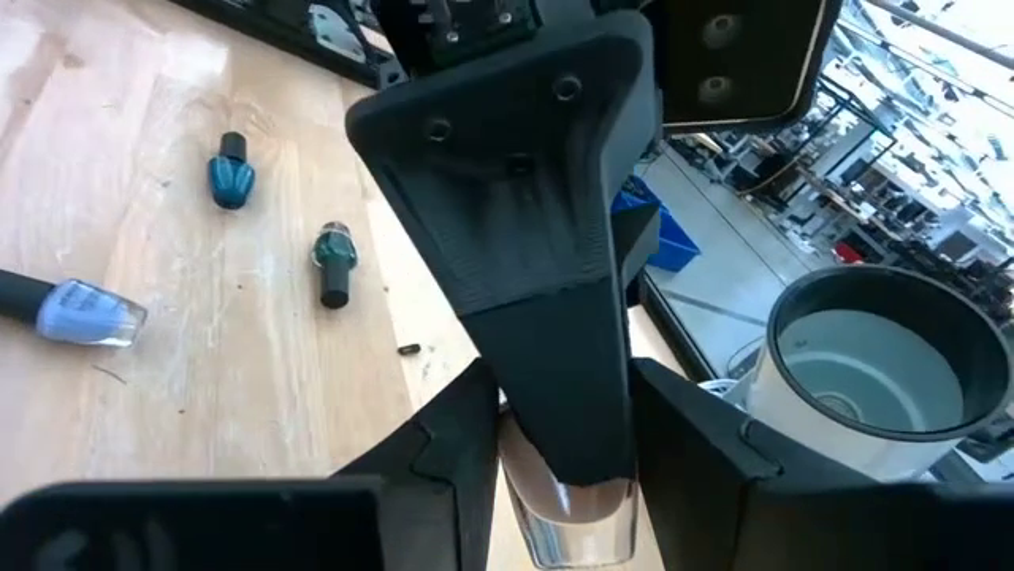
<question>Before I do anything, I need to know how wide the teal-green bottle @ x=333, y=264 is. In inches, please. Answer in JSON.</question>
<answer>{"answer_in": 0.9}</answer>
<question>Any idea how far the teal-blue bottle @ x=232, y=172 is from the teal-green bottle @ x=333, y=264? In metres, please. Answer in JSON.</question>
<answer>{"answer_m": 0.083}</answer>
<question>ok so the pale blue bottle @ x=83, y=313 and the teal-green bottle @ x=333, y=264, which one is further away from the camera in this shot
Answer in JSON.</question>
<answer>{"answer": "teal-green bottle"}</answer>
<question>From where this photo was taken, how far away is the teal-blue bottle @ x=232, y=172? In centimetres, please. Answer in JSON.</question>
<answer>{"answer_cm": 30.2}</answer>
